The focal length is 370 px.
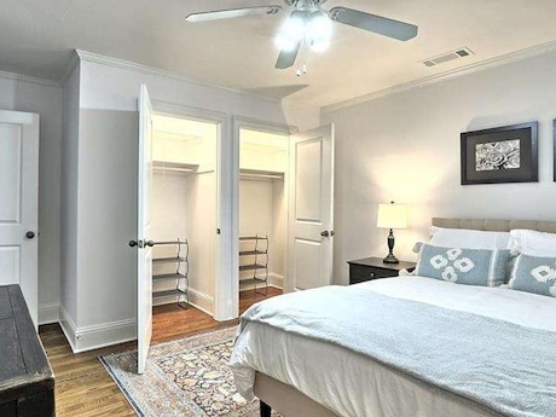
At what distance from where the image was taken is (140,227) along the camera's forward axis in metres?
2.67

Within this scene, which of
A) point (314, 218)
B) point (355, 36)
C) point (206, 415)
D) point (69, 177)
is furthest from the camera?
point (314, 218)

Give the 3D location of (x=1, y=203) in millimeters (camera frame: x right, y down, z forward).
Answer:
(-2512, -44, 3209)

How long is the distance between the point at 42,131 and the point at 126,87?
3.62ft

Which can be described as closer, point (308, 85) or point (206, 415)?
point (206, 415)

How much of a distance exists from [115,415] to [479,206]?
3.15 m

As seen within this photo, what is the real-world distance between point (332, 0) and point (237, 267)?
265 cm

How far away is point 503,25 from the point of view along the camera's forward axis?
8.46 ft

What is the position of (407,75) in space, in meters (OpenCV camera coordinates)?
(1.21, -1.25, 3.52)

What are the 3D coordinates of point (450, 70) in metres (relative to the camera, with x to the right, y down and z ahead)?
(1.53, -1.23, 3.37)

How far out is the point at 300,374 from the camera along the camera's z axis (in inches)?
64.7

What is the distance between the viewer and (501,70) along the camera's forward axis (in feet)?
10.3

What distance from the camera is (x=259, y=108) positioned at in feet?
13.5

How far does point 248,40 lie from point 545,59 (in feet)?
7.43

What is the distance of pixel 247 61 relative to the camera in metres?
3.12

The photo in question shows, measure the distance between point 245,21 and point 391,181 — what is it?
2240 millimetres

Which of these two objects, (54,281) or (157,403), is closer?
(157,403)

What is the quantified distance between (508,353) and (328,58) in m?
2.51

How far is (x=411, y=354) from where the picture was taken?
4.39 ft

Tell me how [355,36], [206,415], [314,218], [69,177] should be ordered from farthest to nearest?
[314,218] → [69,177] → [355,36] → [206,415]

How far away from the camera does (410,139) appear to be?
3.74m

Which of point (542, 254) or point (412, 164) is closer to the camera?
point (542, 254)

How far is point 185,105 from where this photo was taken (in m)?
3.53
